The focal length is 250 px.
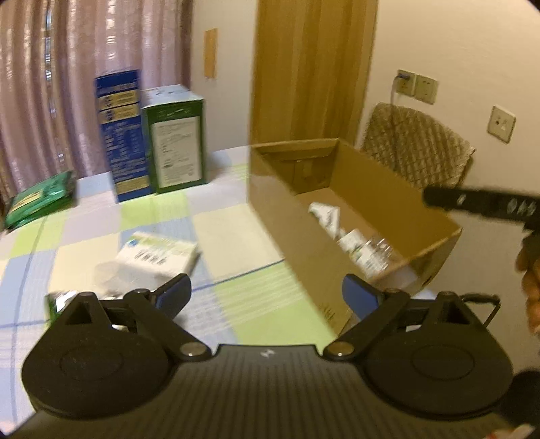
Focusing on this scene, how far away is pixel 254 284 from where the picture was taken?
37.4cm

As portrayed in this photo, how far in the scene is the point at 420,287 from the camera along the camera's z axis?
34.1cm

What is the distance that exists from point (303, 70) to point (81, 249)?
2.565 feet

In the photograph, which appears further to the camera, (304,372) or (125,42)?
(125,42)

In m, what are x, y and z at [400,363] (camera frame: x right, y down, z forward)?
(0.034, 0.038, 0.050)

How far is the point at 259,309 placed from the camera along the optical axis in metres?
0.34

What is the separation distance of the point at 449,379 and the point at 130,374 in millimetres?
79

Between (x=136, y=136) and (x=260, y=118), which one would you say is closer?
(x=136, y=136)

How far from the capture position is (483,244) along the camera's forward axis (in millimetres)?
603

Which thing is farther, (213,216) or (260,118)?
(260,118)

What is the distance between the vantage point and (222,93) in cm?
87.1

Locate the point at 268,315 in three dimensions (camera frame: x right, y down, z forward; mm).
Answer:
(1, 136, 332)

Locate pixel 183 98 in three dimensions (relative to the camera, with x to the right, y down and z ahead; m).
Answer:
(-0.177, -0.249, 0.466)

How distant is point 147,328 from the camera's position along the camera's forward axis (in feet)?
0.22

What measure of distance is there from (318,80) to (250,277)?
2.287ft

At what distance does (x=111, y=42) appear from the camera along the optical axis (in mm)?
883

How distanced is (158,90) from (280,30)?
392 millimetres

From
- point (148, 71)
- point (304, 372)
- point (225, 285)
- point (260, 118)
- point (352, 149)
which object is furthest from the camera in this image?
point (148, 71)

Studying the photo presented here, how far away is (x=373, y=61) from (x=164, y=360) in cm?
107.6

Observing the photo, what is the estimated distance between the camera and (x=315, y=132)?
0.88m

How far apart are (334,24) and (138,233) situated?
2.816ft

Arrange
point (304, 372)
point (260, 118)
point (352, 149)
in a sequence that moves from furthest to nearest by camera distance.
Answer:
point (260, 118)
point (352, 149)
point (304, 372)

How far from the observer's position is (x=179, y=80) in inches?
46.98
